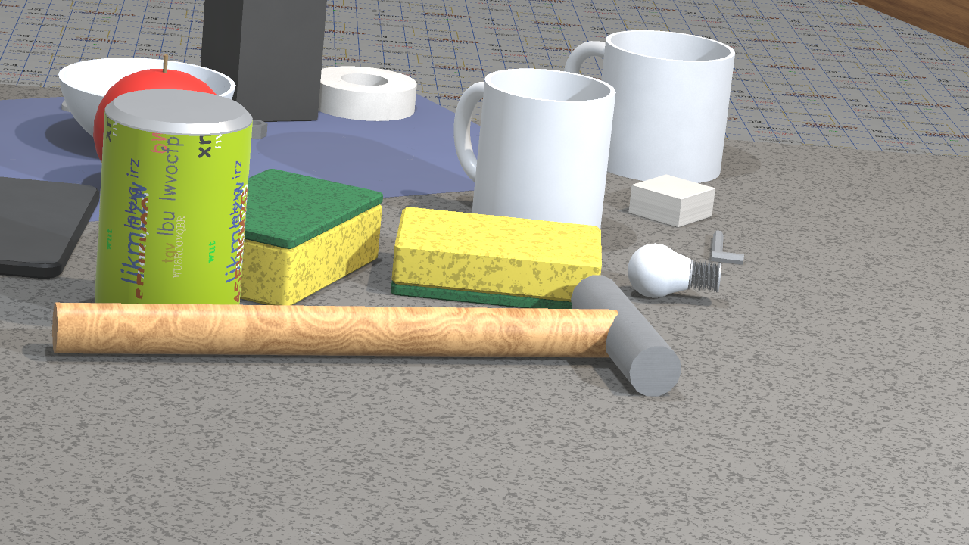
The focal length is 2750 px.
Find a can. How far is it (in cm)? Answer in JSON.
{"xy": [172, 198], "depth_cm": 135.9}
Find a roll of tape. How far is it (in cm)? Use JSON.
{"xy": [366, 94], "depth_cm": 181.3}
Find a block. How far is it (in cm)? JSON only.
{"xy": [671, 200], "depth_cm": 164.8}
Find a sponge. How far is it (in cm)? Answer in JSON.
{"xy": [304, 235], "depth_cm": 143.7}
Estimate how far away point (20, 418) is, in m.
1.257
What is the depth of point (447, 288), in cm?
147.5
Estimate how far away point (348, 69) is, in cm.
186.9
